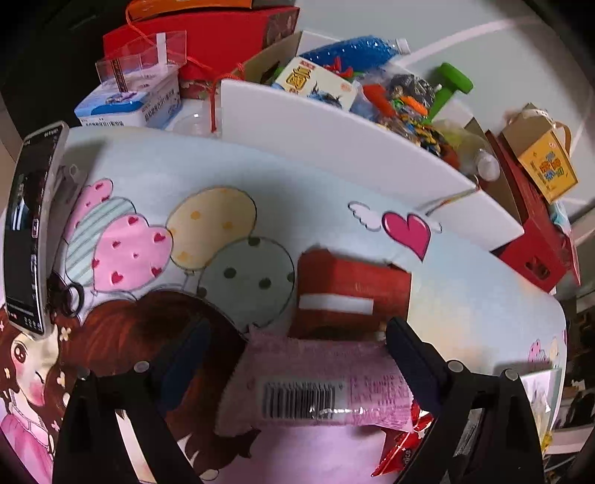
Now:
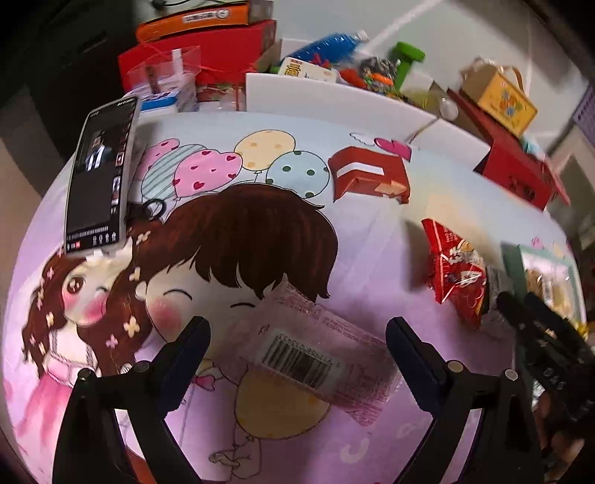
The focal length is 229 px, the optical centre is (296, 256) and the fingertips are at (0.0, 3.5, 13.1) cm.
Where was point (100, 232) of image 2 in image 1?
[28, 315]
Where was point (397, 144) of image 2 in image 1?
[414, 222]
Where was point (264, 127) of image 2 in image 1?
[221, 180]
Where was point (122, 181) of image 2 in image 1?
[38, 260]
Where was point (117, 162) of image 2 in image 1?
[33, 232]
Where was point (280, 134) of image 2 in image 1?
[238, 200]
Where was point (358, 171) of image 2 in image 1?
[330, 312]
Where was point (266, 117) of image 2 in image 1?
[237, 153]
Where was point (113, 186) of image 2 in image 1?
[31, 266]
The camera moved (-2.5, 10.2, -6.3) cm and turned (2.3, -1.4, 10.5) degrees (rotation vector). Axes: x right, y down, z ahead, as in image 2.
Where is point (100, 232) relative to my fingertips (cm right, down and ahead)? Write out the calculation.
In image 1: (28, 315)
Lens distortion: too large to triangulate
Estimated depth: about 13.6 cm
Right of the camera: about -16.1 cm
Down from the camera: about -1.9 cm
Offset = (right, down, depth) - fingertips = (-16.1, -1.9, 13.6) - (0.0, 3.5, 13.1) = (-16.1, -5.4, 0.5) cm
Would the fingertips close on that exact spot? no
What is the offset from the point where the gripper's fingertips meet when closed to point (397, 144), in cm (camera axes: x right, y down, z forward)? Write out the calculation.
In image 1: (414, 222)
Lens distortion: too large to triangulate
Estimated depth: about 24.6 cm
Right of the camera: about 12.8 cm
Down from the camera: about -14.2 cm
Offset = (right, down, depth) - fingertips = (12.8, -14.2, 24.6) - (0.0, 3.5, 13.1) = (12.8, -17.7, 11.5) cm
Would the fingertips close on that exact spot? no
